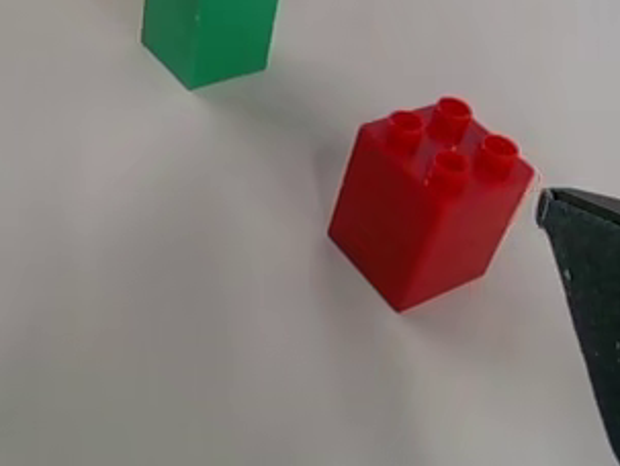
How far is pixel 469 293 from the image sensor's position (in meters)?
0.213

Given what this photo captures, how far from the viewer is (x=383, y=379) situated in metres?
0.188

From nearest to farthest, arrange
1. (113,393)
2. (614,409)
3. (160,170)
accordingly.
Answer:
1. (614,409)
2. (113,393)
3. (160,170)

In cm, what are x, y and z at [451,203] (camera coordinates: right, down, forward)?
(3.1, -0.7, 18.1)

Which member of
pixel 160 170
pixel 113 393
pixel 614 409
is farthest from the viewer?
pixel 160 170

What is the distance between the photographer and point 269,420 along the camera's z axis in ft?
0.574

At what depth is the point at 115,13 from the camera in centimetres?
27.7

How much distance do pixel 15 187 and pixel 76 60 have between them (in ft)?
0.209

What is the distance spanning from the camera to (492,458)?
0.179 m

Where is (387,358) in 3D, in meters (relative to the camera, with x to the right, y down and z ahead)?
(0.018, 0.029, 0.192)

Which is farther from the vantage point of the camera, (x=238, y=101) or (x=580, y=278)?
(x=238, y=101)

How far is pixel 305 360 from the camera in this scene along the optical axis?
18.8cm

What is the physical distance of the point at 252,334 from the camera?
19.0 cm

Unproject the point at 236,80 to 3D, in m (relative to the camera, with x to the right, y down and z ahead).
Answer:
(-0.024, -0.051, 0.262)

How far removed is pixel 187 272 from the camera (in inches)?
7.82

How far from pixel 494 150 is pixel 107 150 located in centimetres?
10.5

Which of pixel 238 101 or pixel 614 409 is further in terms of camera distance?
pixel 238 101

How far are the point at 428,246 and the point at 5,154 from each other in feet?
0.382

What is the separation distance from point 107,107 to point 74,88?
13 millimetres

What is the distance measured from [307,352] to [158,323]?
0.035 m

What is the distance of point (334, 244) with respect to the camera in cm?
21.6

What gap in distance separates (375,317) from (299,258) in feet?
0.081
